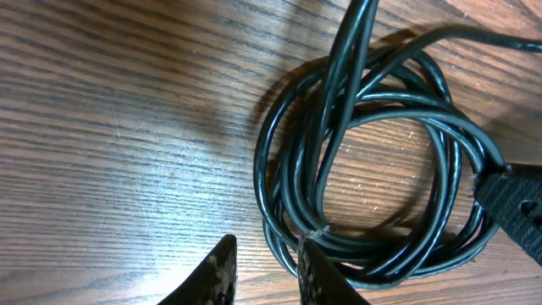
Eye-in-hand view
depth from camera for the spot at pixel column 353, row 281
A: 8.8 inches B: 21.9 inches C: 13.9 inches D: 5.6 inches
=> D: 5.6 inches
In this picture, how far from the camera is the spot at pixel column 379, row 18?
A: 8.4 inches B: 3.8 inches
=> B: 3.8 inches
The spot at pixel column 156, row 34 vs the spot at pixel column 148, row 266: is the first one nearer the camera?
A: No B: Yes
=> B: Yes
Checking: how far is the spot at pixel column 69, row 85 from my camera right now?
A: 3.4 inches B: 10.3 inches C: 6.0 inches D: 17.8 inches
=> A: 3.4 inches
Where along the depth axis is the spot at pixel column 149, row 135, counting from the camera?
A: 8.7 inches B: 4.0 inches C: 1.8 inches
=> B: 4.0 inches
Please report the distance between the lens and the spot at pixel column 251, row 261.
A: 5.9 inches B: 11.1 inches C: 3.1 inches D: 1.7 inches
=> A: 5.9 inches
